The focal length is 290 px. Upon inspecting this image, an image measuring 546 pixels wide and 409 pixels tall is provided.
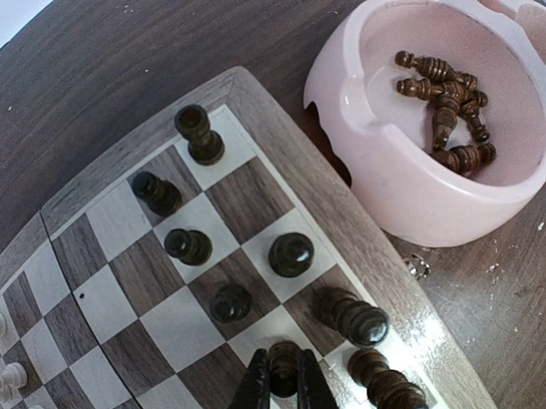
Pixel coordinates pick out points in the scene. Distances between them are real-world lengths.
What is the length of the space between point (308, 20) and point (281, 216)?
0.157 metres

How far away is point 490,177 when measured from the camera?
0.139 metres

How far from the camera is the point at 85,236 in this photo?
0.412 ft

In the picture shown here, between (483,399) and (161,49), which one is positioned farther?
(161,49)

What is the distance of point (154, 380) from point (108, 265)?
59 millimetres

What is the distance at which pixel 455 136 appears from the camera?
0.516 ft

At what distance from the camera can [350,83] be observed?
116 mm

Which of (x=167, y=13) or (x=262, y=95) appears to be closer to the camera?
(x=262, y=95)

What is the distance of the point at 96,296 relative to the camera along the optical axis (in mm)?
119

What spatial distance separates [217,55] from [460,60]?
0.171m

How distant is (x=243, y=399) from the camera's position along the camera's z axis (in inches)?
2.42

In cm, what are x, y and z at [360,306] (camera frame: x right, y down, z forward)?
(2.6, 3.0, 8.0)

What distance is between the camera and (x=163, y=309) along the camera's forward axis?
0.117m

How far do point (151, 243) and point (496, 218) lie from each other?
0.540ft

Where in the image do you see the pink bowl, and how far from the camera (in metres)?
[401, 193], 0.117 metres

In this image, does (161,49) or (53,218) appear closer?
(53,218)

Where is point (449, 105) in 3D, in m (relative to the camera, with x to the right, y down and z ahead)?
(0.108, -0.062, 0.148)

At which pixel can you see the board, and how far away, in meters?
[243, 198], 0.129 meters

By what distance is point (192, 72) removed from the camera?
0.176 metres
